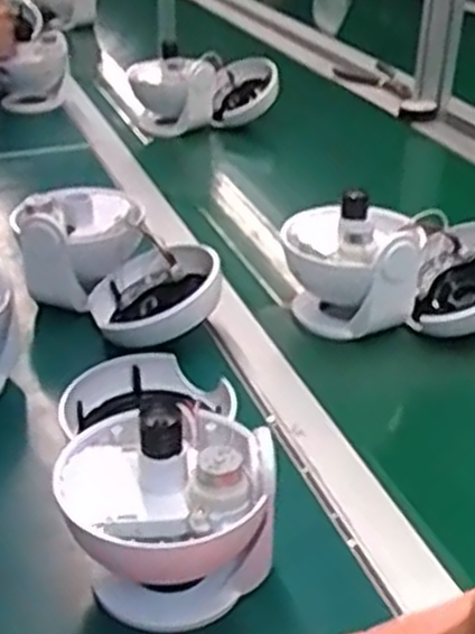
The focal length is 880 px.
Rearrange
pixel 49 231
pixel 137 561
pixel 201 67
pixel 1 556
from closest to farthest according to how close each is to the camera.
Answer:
1. pixel 137 561
2. pixel 1 556
3. pixel 49 231
4. pixel 201 67

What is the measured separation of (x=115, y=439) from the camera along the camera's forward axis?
51.5cm

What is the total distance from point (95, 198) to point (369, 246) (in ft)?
0.837

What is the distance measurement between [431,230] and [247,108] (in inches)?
19.24

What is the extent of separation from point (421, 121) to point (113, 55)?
2.389 feet

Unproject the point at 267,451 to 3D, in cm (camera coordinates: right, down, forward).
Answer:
(1.6, 7.3, 47.2)

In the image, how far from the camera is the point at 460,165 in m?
1.262

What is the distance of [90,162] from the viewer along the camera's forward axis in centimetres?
110.1

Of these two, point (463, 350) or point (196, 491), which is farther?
point (463, 350)

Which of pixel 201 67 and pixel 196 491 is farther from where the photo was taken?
pixel 201 67

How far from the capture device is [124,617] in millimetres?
498

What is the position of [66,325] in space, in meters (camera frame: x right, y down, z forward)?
(-0.155, 0.008, 0.786)

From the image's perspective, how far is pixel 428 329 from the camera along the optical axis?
0.735 m

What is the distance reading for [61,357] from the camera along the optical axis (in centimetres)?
79.1

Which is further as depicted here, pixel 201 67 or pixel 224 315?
pixel 201 67

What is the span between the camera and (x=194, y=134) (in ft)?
3.957

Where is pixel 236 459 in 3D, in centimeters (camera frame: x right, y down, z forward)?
(-0.1, 7.5, 46.0)

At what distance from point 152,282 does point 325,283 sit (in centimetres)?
15.3

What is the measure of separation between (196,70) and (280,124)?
0.477ft

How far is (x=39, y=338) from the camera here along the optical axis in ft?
2.599

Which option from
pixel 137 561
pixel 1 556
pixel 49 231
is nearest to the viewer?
pixel 137 561

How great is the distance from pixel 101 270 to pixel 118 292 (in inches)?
0.97

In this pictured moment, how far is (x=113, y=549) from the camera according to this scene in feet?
1.447
